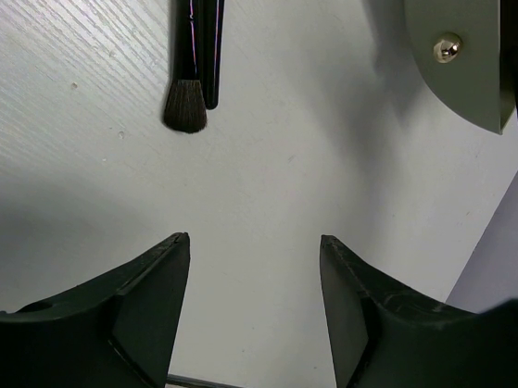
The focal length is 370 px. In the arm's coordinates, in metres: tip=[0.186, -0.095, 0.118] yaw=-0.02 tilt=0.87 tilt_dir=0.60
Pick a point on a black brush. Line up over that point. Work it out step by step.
Black brush: at (185, 115)
Going straight down, the gripper lands at: (136, 176)
Gap right in the image: about 0.031 m
Gap up in the image: about 0.035 m
Image right, in the arm's axes = (cos(yaw), sin(yaw)) = (cos(-0.02), sin(-0.02)) = (1.000, -0.020)
Image up, in the arm's axes = (-sin(yaw), cos(yaw)) = (0.020, 1.000)
Move = gap right * image right + gap up * image up = 0.031 * (1.000, -0.020) + 0.035 * (0.020, 1.000) = (0.032, 0.034) m
New position = tip + move = (0.186, -0.095) + (0.032, 0.034) = (0.218, -0.061) m
Length of the move = sqrt(0.032^2 + 0.034^2) = 0.047 m
Lined up to begin with (within 0.02 m)? 0.047 >= 0.02, so no
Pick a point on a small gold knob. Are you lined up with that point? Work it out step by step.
Small gold knob: at (447, 49)
Going straight down, the gripper lands at: (136, 176)
Gap right in the image: about 0.241 m
Gap up in the image: about 0.068 m
Image right, in the arm's axes = (cos(yaw), sin(yaw)) = (cos(-0.02), sin(-0.02)) = (1.000, -0.020)
Image up, in the arm's axes = (-sin(yaw), cos(yaw)) = (0.020, 1.000)
Move = gap right * image right + gap up * image up = 0.241 * (1.000, -0.020) + 0.068 * (0.020, 1.000) = (0.242, 0.063) m
New position = tip + move = (0.186, -0.095) + (0.242, 0.063) = (0.428, -0.032) m
Length of the move = sqrt(0.242^2 + 0.063^2) = 0.250 m
Lined up (within 0.02 m)? 0.250 >= 0.02, so no
